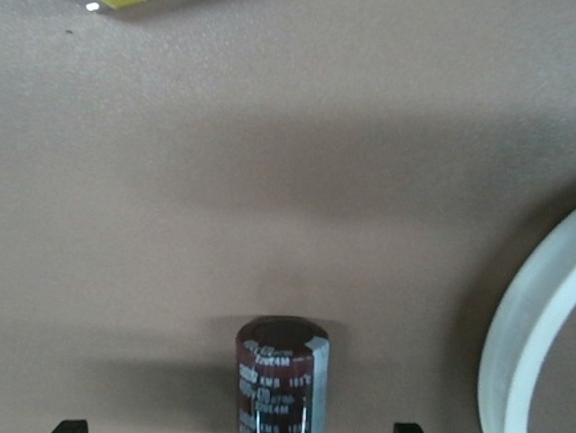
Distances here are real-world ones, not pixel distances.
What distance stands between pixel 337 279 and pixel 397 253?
2.2 centimetres

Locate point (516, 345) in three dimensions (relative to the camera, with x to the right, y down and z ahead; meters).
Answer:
(0.070, 0.040, 0.158)

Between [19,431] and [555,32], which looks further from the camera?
[19,431]

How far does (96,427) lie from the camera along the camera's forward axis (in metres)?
0.186

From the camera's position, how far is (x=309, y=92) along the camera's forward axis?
6.35 inches

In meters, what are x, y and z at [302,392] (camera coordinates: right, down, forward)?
(0.004, 0.054, 0.154)

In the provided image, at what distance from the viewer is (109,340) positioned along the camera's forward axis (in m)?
0.178

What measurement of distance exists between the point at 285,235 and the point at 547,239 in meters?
0.085

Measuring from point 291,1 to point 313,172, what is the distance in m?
0.050

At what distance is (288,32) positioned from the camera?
0.517ft

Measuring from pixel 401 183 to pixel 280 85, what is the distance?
4.9 cm

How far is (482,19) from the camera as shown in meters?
0.157

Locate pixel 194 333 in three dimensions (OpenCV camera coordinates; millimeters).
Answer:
(-33, 41, 178)

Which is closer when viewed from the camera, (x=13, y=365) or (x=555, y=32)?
(x=555, y=32)

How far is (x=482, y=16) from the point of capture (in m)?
0.157

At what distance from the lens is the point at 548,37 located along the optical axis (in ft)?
0.520

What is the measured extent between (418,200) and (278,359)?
68 millimetres

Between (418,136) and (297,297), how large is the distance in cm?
6.6

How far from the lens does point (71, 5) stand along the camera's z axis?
15.6 cm

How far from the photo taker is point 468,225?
0.559 feet

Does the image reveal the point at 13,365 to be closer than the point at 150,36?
No
